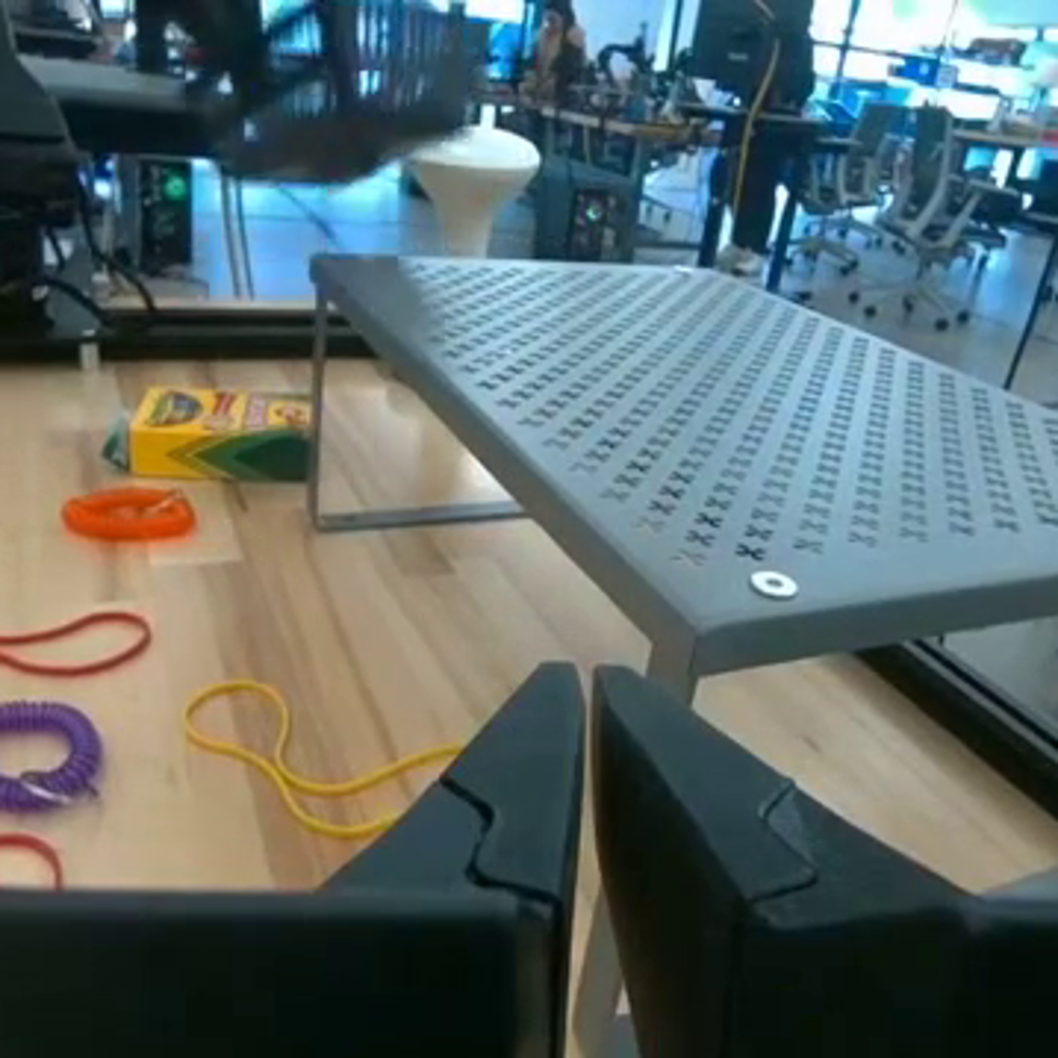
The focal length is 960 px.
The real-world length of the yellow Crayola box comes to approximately 9.4 centimeters.
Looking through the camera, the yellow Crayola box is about 51.7 centimeters away.
